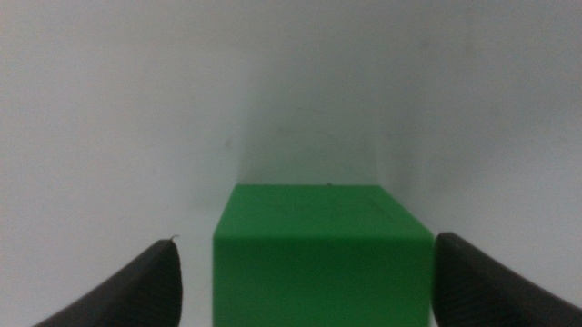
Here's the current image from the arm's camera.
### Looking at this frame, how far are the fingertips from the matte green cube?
approx. 2.4 centimetres

